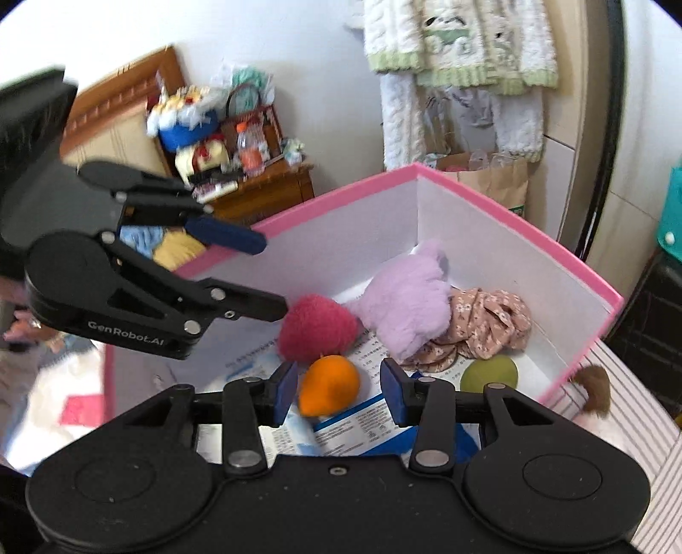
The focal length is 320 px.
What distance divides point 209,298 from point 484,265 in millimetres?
196

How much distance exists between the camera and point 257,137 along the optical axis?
2.866 feet

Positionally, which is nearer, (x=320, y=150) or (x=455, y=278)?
(x=455, y=278)

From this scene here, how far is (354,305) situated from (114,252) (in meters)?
0.198

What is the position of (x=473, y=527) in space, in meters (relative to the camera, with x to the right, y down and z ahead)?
(0.023, 0.039, 0.039)

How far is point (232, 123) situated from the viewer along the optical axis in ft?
3.033

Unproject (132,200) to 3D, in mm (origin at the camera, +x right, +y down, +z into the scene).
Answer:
(-115, -53, 146)

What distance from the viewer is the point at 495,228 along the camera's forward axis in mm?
200

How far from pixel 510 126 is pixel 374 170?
69.2 centimetres

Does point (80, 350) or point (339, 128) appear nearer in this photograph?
point (80, 350)

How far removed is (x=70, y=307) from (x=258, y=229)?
0.487ft

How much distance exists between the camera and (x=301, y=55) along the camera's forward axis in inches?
37.22

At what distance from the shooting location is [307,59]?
0.967 m

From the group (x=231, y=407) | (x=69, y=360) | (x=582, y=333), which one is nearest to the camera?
(x=231, y=407)

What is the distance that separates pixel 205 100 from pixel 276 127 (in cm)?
28.0

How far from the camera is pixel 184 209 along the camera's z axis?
173mm

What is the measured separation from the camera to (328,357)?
0.217 metres

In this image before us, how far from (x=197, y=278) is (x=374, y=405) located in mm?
156

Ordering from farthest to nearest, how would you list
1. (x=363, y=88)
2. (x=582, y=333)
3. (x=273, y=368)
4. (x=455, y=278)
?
(x=363, y=88), (x=455, y=278), (x=273, y=368), (x=582, y=333)

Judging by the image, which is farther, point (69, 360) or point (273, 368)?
point (69, 360)

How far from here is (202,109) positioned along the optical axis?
788mm

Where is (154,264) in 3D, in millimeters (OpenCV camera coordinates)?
(-82, -14, 125)

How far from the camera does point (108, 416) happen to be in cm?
13.2
